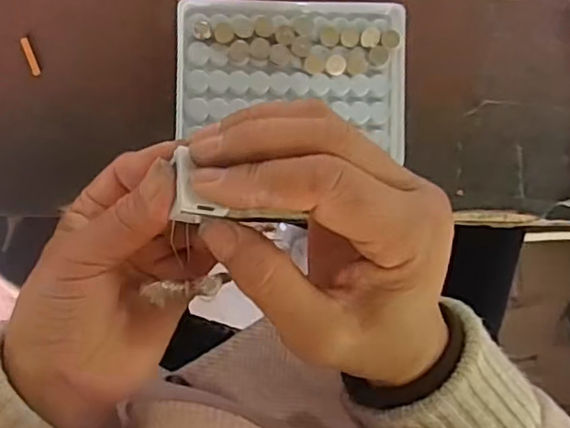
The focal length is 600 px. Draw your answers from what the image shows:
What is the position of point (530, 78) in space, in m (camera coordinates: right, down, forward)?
(0.138, -0.080, 0.388)

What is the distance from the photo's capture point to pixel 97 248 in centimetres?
22.1

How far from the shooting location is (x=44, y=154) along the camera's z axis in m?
0.325

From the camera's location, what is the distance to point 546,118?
1.274 feet

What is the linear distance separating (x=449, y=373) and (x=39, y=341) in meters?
0.170

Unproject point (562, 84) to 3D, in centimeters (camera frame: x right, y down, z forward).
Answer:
(15.6, -7.6, 39.2)

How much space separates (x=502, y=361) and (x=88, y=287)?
0.184m

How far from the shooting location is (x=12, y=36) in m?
0.315

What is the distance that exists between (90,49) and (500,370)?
0.854 feet

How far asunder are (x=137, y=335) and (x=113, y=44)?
169 millimetres

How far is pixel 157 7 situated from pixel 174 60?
32 mm

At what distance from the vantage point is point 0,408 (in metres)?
0.232

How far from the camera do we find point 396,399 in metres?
0.271

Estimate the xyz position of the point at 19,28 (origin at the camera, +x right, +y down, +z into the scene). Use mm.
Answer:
(-151, -105, 317)

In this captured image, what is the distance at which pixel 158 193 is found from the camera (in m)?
0.222

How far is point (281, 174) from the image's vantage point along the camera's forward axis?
0.206m

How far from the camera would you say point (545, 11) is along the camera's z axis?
390 millimetres
